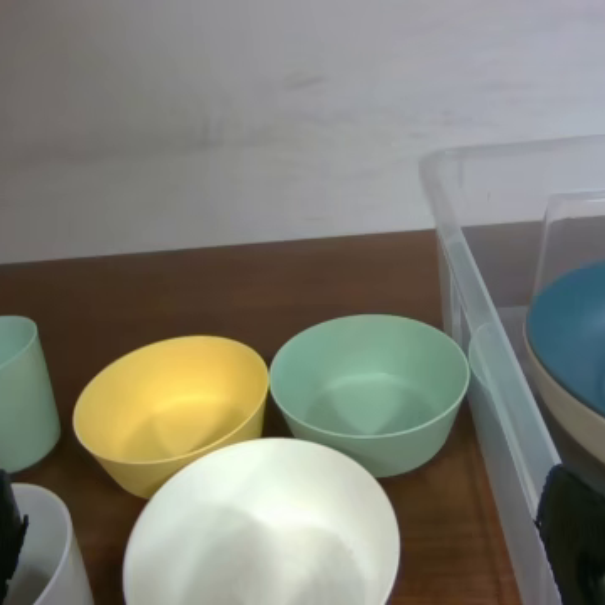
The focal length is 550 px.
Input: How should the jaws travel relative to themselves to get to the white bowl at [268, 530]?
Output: Move 9 millimeters to the left, 159 millimeters down and 132 millimeters forward.
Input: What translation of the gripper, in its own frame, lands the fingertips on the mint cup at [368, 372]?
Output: In the end effector's own frame, reaching the mint cup at [368, 372] takes a move of 59 millimeters to the right, 143 millimeters down and 257 millimeters forward.
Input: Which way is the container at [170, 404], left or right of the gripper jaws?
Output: Going by the photo, left.
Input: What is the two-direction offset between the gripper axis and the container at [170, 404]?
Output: To center the container at [170, 404] on the tool axis, the gripper moves 82 millimeters to the left and 162 millimeters down.
